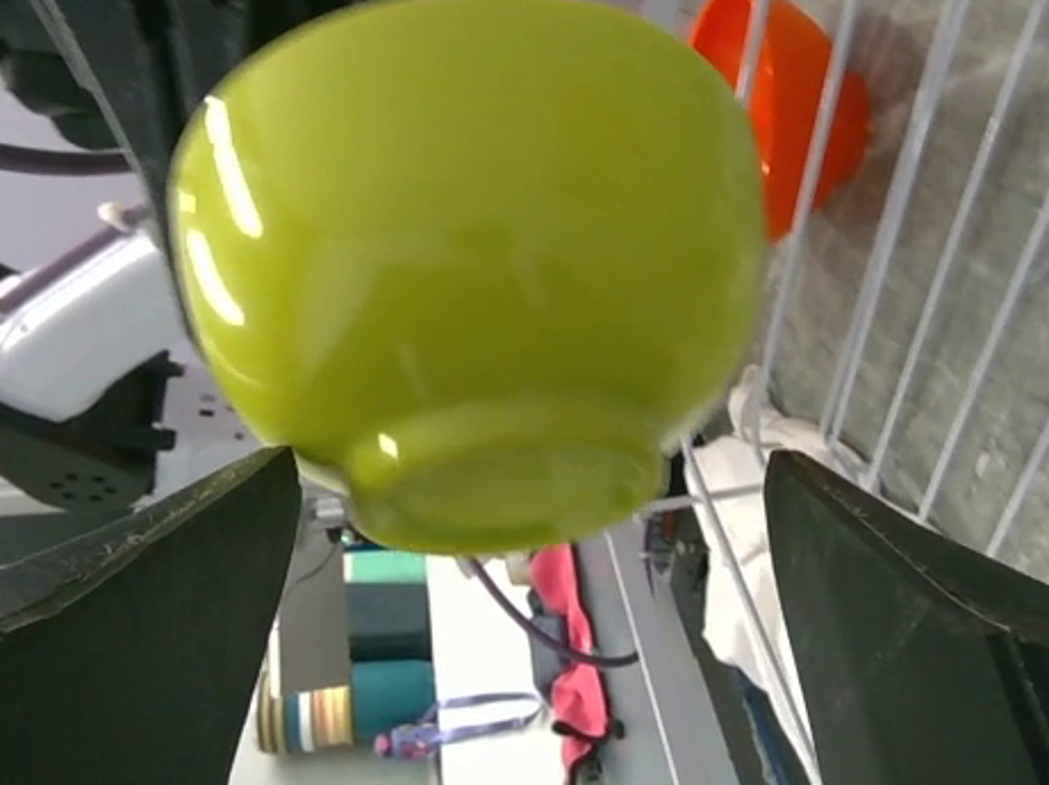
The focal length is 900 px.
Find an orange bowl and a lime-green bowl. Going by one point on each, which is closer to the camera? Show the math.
Orange bowl: pixel (797, 48), depth ≈ 33.6 cm
Lime-green bowl: pixel (467, 215), depth ≈ 12.2 cm
Compare the depths: 12.2 < 33.6
Answer: lime-green bowl
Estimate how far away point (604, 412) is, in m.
0.137
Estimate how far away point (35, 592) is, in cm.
8.5
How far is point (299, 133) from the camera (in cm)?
12.6
